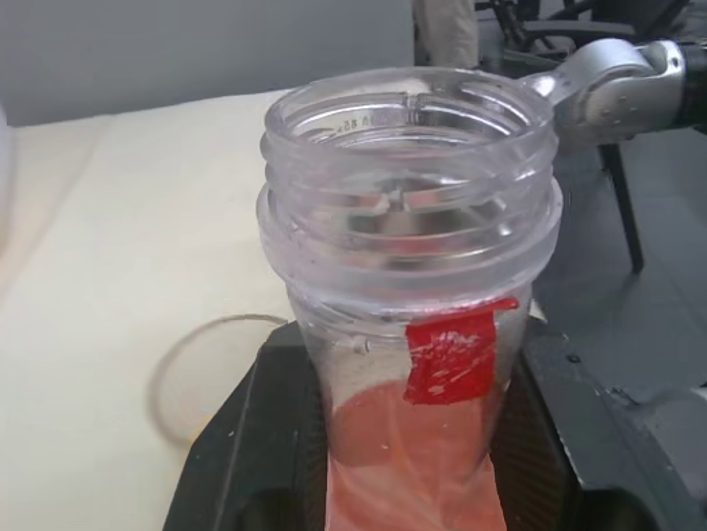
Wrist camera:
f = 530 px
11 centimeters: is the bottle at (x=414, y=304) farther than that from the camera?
No.

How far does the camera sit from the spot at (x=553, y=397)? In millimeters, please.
64 millimeters.

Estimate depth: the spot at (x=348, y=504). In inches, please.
3.3 inches.

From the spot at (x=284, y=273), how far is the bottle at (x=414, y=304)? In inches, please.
0.6 inches.

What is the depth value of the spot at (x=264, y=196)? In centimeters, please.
6.4 centimeters.

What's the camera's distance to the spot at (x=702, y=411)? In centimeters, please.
35.2 centimeters.

